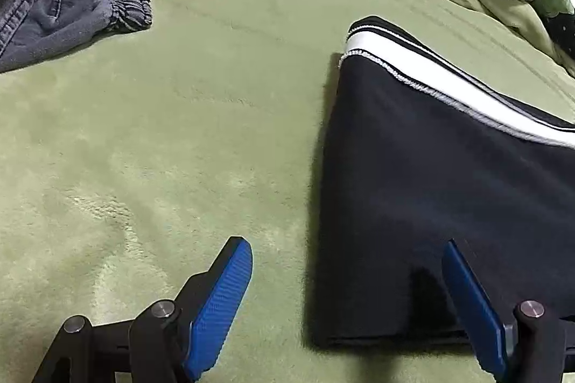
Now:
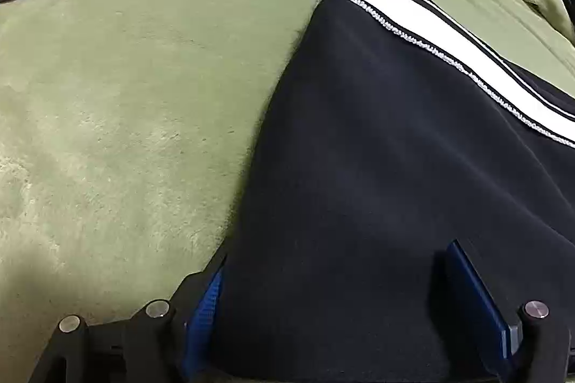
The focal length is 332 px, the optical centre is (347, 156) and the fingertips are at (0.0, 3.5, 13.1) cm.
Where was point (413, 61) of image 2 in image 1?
[424, 106]
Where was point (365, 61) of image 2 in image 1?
[390, 110]
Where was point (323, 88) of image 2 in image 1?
[366, 140]
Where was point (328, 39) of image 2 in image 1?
[360, 96]
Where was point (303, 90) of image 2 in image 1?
[351, 143]
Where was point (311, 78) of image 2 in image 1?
[355, 133]
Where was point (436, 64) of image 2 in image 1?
[441, 106]
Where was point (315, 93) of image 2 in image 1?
[361, 145]
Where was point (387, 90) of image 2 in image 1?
[407, 133]
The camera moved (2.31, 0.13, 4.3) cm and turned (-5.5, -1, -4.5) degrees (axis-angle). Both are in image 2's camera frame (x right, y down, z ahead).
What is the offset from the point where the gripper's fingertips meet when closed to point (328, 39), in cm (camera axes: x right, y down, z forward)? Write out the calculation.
Same point in image 1: (360, 96)
Lens distortion: small
With the camera's turn undone = (360, 96) rotated by (5.5, 1, 4.5) degrees = (372, 64)
Shift in x = 372 - 328 = 44 px
Pixels from centre = 372 - 347 = 25 px
Depth = (focal length * move right - pixels from centre * move ahead) / shift = (332 * 2.31 - 25 * 4.3) / 44 = (766.92 - 107.5) / 44 = 659.42 / 44 = 15.0 cm
Right of the camera: about -0.9 cm
Down from the camera: about -5.6 cm
Offset = (right, down, depth) - fingertips = (-0.9, -5.6, 15.0) - (0.0, 3.5, 13.1) = (-0.9, -9.1, 1.9) cm
Between the fingers? no
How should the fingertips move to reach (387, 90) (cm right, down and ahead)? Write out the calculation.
Same point in image 1: (407, 133)
Lens distortion: small
With the camera's turn undone = (407, 133) rotated by (5.5, 1, 4.5) degrees = (417, 106)
Shift in x = 417 - 387 = 30 px
Pixels from centre = 417 - 347 = 70 px
Depth = (focal length * move right - pixels from centre * move ahead) / shift = (332 * 2.31 - 70 * 4.3) / 30 = (766.92 - 301) / 30 = 465.92 / 30 = 15.5 cm
Right of the camera = (x - centre x) * depth / focal length = (387 - 347) * 15.5 / 332 = 1.9 cm
Down from the camera = (y - centre y) * depth / focal length = (90 - 156) * 15.5 / 332 = -3.1 cm
Offset = (right, down, depth) - fingertips = (1.9, -3.1, 15.5) - (0.0, 3.5, 13.1) = (1.9, -6.6, 2.4) cm
Between the fingers? no
